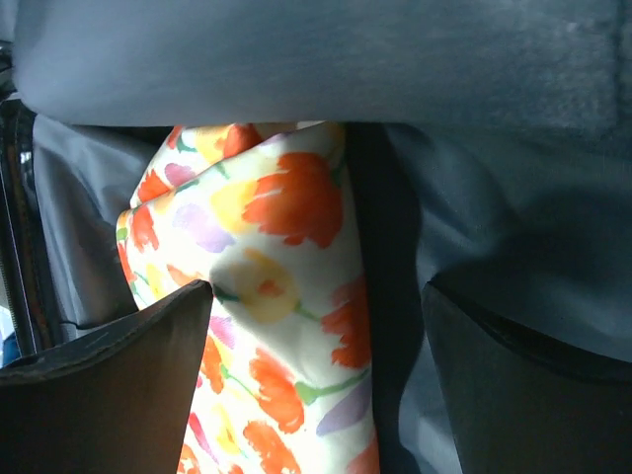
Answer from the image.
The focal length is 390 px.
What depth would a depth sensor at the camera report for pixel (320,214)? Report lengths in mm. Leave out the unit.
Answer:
118
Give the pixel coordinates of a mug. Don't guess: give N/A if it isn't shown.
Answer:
N/A
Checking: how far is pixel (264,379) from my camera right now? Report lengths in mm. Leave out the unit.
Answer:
153
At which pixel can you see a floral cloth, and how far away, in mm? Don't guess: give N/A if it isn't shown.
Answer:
(285,258), 123 mm
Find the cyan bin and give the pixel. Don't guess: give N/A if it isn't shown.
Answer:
N/A
